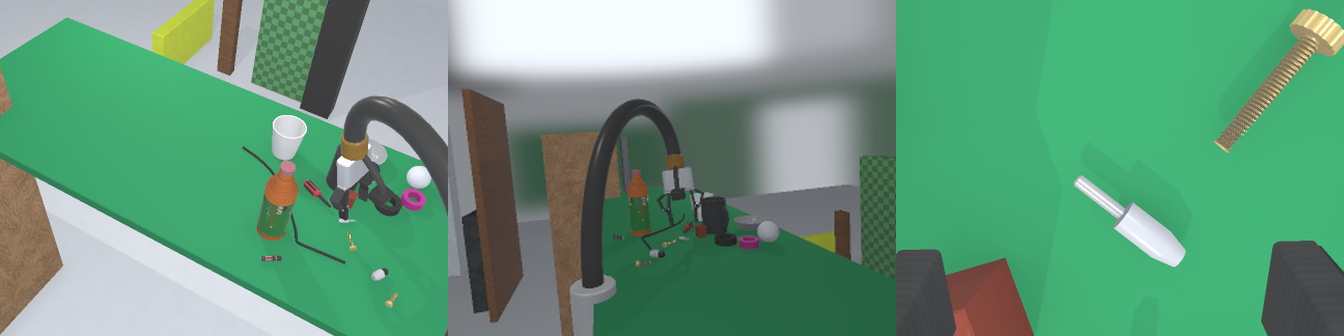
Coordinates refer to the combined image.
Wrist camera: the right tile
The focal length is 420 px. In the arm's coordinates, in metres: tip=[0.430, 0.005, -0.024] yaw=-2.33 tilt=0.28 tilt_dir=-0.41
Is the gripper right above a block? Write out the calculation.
Block: pixel (988, 313)
Going straight down, the gripper lands at: (1120, 217)
Offset right in the picture ~ -0.037 m
Offset up in the picture ~ -0.022 m
Picture right, in the arm's axes = (cos(yaw), sin(yaw)) = (cos(-2.33), sin(-2.33)) = (-0.688, -0.725)
Picture up, in the arm's axes = (-sin(yaw), cos(yaw)) = (0.725, -0.688)
Move = offset right * picture right + offset up * picture up = -0.037 * (-0.688, -0.725) + (-0.022) * (0.725, -0.688) = (0.010, 0.042) m
Goal = tip + move = (0.430, 0.005) + (0.010, 0.042) = (0.440, 0.047) m
Length of the move = sqrt(0.010**2 + 0.042**2) = 0.043 m
Lined up (within 0.02 m)? 0.043 >= 0.02, so no
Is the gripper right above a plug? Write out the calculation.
Plug: pixel (1137, 225)
Going straight down, the gripper lands at: (1120, 217)
Offset right in the picture ~ 0.005 m
Offset up in the picture ~ -0.001 m
Picture right, in the arm's axes = (cos(yaw), sin(yaw)) = (cos(-2.33), sin(-2.33)) = (-0.688, -0.725)
Picture up, in the arm's axes = (-sin(yaw), cos(yaw)) = (0.725, -0.688)
Move = offset right * picture right + offset up * picture up = 0.005 * (-0.688, -0.725) + (-0.001) * (0.725, -0.688) = (-0.004, -0.003) m
Goal = tip + move = (0.430, 0.005) + (-0.004, -0.003) = (0.426, 0.002) m
Length of the move = sqrt((-0.004)**2 + (-0.003)**2) = 0.005 m
Lined up (within 0.02 m)? 0.005 < 0.02, so yes
